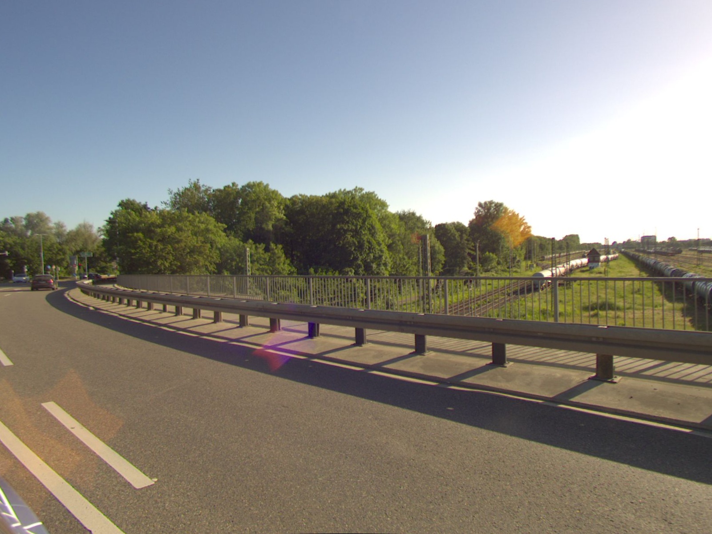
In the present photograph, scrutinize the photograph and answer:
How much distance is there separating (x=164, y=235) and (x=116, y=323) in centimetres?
4932

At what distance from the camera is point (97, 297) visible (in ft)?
74.1

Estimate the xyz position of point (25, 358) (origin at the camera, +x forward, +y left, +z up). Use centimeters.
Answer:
(782, 590, -159)

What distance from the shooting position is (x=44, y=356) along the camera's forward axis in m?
8.07

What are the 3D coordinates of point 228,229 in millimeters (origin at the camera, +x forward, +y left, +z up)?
(77376, 22420, 6331)

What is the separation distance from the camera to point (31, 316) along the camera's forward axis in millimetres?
16080

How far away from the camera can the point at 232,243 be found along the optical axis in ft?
216

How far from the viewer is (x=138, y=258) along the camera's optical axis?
52.1 m

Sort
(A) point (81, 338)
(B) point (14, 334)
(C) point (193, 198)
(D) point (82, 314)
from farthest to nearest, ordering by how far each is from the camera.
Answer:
1. (C) point (193, 198)
2. (D) point (82, 314)
3. (B) point (14, 334)
4. (A) point (81, 338)

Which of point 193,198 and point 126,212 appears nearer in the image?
point 126,212

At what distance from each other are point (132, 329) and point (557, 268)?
65552 mm

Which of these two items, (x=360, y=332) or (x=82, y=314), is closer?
(x=360, y=332)

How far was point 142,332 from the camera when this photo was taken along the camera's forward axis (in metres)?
11.3

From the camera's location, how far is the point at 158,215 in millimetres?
62290

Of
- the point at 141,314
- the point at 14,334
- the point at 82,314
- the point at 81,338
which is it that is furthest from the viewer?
the point at 82,314

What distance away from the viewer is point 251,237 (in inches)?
3081

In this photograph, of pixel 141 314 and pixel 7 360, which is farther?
pixel 141 314

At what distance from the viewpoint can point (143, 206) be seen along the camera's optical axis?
76.5 m

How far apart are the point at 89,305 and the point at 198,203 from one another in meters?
59.1

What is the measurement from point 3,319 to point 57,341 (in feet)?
25.3

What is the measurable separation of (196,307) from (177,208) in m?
72.6

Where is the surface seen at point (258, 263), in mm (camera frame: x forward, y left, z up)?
(64239, 14271, 499)

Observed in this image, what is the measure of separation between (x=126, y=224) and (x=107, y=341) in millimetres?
58982
